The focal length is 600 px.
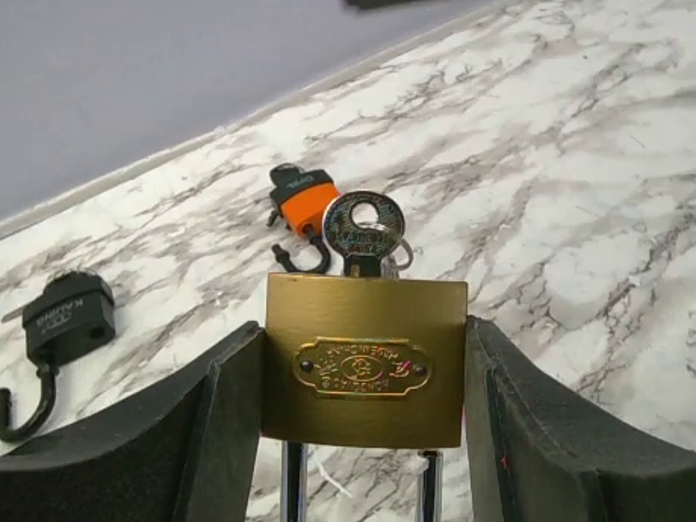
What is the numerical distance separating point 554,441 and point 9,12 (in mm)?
585

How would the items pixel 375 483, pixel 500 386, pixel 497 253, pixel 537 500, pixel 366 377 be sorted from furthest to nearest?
pixel 497 253 → pixel 375 483 → pixel 366 377 → pixel 500 386 → pixel 537 500

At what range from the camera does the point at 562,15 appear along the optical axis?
0.588 metres

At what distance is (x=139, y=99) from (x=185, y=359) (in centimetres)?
32.5

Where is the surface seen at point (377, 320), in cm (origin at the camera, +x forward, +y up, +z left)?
(13.7, -1.4, -0.7)

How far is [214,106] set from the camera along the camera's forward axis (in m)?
0.626

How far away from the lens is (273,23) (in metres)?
0.603

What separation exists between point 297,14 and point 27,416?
17.34 inches

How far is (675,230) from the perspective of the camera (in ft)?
1.093

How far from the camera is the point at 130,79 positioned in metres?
0.579

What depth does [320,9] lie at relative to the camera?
2.013 ft

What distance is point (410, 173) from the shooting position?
17.91 inches

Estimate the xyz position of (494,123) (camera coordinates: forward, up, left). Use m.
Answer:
(0.473, 0.111, -0.118)

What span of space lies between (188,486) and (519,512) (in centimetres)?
5.0

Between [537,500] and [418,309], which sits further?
[418,309]

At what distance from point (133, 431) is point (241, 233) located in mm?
386

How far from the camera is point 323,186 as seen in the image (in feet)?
1.425

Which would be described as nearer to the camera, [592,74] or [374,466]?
[374,466]

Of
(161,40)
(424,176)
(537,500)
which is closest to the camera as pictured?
(537,500)

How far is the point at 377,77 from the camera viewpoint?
1.965 feet

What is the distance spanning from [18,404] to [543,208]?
359 millimetres

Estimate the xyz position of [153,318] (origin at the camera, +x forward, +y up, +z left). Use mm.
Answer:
(415, -39, 132)

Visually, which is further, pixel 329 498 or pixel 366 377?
pixel 329 498
